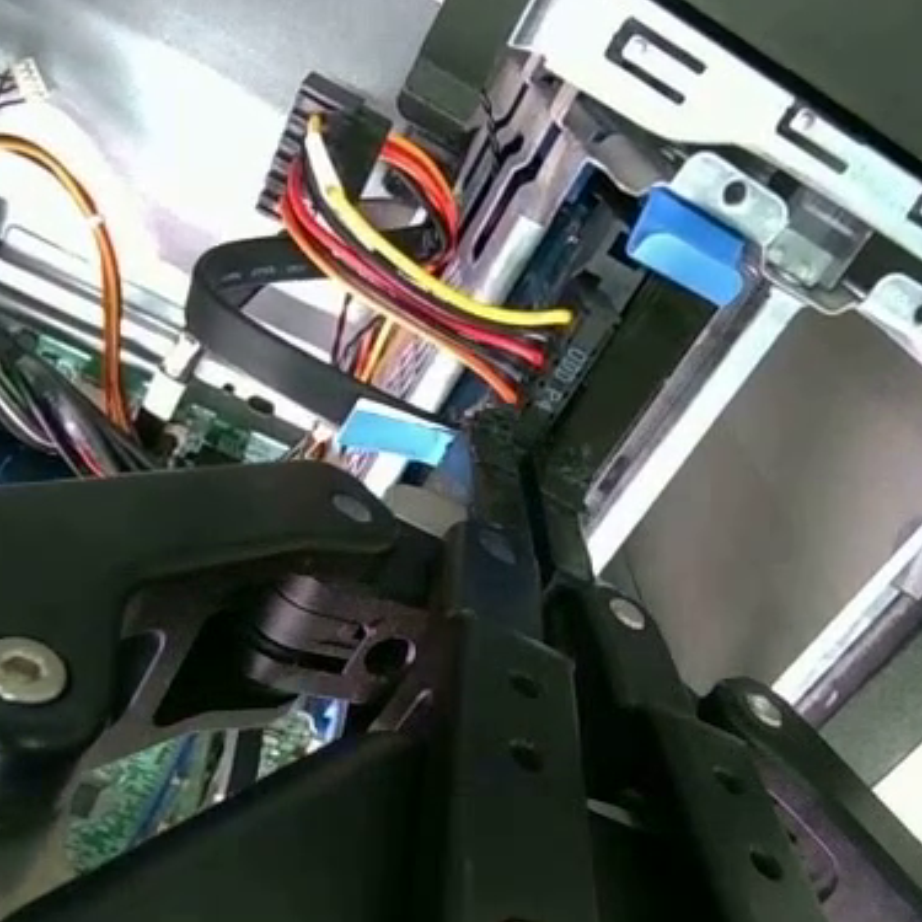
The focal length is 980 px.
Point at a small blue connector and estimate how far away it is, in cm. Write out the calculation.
Location: (397, 431)
Opposite edges: (345, 423), (451, 444)
Size in the image = sqrt((451 - 345)**2 + (444 - 423)**2) = 108 px
Physical size ~ 1.7 cm
Distance from the camera = focal length * physical size / size in the image = 980 * 1.7 / 108 = 15.4 cm
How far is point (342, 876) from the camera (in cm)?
7.2
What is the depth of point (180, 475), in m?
0.101
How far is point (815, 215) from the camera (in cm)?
14.2
